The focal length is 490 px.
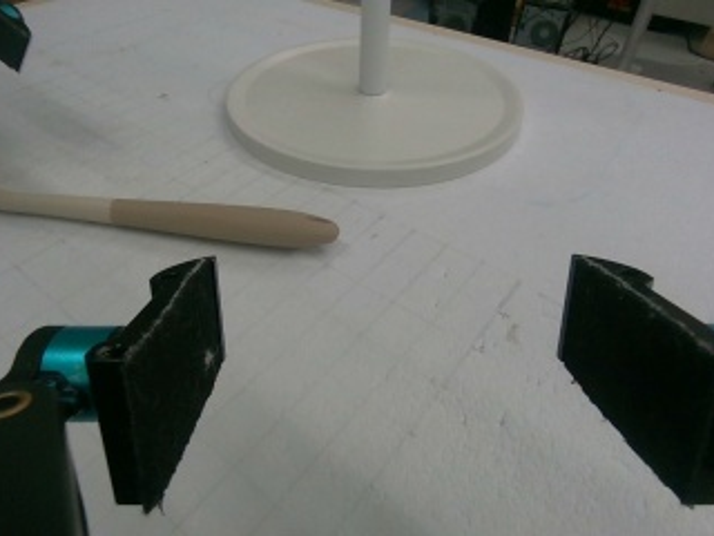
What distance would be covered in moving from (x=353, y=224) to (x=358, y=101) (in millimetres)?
119

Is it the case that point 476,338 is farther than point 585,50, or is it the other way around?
point 585,50

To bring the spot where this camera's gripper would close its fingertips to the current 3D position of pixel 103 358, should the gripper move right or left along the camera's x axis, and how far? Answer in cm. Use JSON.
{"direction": "left", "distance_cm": 3.9}

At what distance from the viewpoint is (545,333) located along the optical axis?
0.670ft

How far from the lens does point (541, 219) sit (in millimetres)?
260

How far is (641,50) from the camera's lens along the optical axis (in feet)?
7.080

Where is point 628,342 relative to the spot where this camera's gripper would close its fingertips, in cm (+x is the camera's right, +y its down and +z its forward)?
(4.1, 0.4, -2.9)

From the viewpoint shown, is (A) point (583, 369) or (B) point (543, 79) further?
(B) point (543, 79)

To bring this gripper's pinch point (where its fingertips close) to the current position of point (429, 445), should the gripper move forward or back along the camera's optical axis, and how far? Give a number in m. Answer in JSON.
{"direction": "forward", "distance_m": 0.055}

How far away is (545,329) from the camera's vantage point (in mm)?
205

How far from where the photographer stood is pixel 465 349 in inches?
7.76

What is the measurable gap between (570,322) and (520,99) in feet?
0.900

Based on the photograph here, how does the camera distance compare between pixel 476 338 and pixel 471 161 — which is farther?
pixel 471 161

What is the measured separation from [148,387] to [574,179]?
277 mm

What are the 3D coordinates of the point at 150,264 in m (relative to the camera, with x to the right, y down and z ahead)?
(-0.099, -0.002, 0.229)

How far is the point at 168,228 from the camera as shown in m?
0.239

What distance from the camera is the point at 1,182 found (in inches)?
10.91

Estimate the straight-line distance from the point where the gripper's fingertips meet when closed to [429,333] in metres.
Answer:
0.096

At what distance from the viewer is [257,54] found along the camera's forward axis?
0.424m

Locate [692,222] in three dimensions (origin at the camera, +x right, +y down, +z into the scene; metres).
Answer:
(0.176, -0.024, 0.259)

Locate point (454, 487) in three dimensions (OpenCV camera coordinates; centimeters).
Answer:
(3.1, 7.1, 15.7)

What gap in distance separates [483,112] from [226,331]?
8.77 inches

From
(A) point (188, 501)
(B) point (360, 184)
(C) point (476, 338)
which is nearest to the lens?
(A) point (188, 501)

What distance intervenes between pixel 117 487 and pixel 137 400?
1.3 centimetres

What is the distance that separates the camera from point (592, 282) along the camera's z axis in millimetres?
93

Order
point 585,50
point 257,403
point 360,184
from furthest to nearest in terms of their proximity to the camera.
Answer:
point 585,50 → point 360,184 → point 257,403

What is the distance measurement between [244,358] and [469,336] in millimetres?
92
